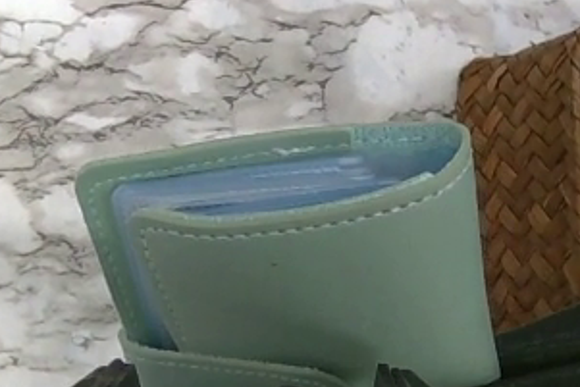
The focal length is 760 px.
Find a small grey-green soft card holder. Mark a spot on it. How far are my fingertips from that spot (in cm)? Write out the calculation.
Where the fingertips would meet: at (255, 386), depth ≈ 14.9 cm
Small grey-green soft card holder: at (286, 262), depth ≈ 13.7 cm
Forward = object depth - fingertip depth = 13.7 - 14.9 = -1.2 cm
Right of the fingertips ≈ 0.6 cm
Down from the fingertips ≈ -2.4 cm
Total distance = √(forward² + right² + down²) = √((-1.2)² + 0.6² + (-2.4)²) = 2.7 cm
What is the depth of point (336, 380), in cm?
15.9
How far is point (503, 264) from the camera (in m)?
0.32
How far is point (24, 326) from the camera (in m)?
0.28
